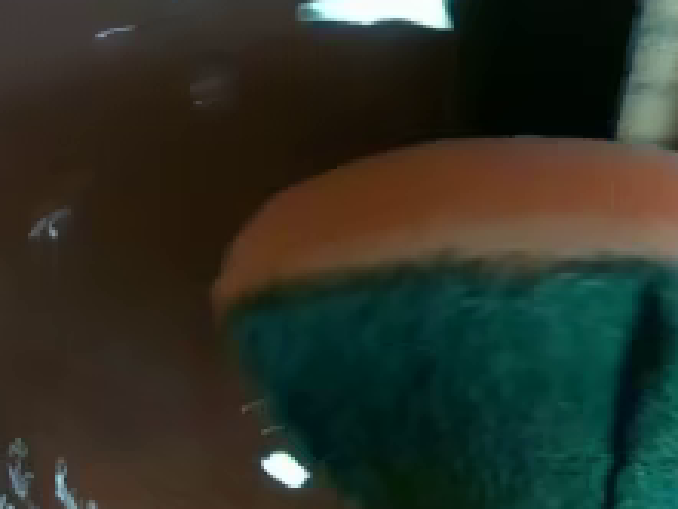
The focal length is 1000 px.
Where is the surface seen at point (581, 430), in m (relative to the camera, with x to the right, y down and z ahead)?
(0.019, 0.014, 0.077)

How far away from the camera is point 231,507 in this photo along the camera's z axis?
168 millimetres

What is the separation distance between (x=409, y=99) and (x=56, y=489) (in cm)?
8.0

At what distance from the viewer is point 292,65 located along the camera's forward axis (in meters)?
0.144

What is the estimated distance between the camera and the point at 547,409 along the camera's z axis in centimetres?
7.7

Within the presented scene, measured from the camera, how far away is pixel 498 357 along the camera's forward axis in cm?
7.8

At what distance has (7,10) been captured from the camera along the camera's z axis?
136 mm

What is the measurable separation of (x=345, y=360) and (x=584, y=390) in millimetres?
20

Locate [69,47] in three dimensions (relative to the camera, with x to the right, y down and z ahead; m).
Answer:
(-0.034, -0.026, 0.139)

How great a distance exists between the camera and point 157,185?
0.147 metres

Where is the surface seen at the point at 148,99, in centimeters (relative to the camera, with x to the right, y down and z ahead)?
(-2.5, -2.1, 14.3)

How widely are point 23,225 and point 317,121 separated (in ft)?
0.138

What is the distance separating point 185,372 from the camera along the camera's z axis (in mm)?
158

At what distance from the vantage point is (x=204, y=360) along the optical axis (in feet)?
0.519

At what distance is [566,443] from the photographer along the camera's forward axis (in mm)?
77
